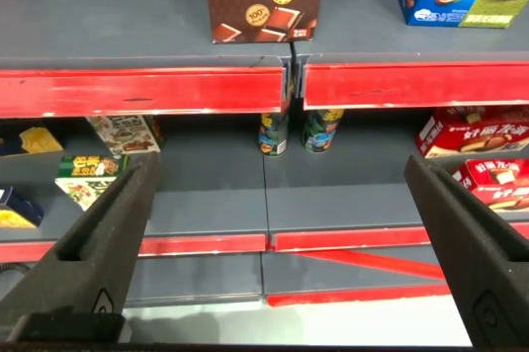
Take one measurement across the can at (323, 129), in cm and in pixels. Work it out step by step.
Actual size ≈ 6.1 cm
Edges: (306, 122), (335, 134)
Size in pixels = √((335 − 306)² + (134 − 122)²) = 31 px
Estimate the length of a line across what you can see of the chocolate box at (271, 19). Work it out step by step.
Actual size ≈ 8.9 cm
Edges: (211, 19), (316, 19)
Size in pixels = 316 − 211 = 105 px
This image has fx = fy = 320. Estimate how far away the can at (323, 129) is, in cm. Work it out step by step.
Distance = focal length × actual size ÷ size in pixels = 320 × 6.1 ÷ 31 = 63.0 cm
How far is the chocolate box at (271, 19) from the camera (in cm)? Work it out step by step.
Distance = focal length × actual size ÷ size in pixels = 320 × 8.9 ÷ 105 = 27.1 cm
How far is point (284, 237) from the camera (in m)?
0.60
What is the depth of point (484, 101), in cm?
30.6
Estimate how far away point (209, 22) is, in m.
0.30
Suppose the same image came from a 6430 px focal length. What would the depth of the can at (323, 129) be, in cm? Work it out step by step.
Distance = focal length × actual size ÷ size in pixels = 6430 × 6.1 ÷ 31 = 1265.3 cm
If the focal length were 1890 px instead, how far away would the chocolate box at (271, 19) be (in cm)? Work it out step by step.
Distance = focal length × actual size ÷ size in pixels = 1890 × 8.9 ÷ 105 = 160.2 cm
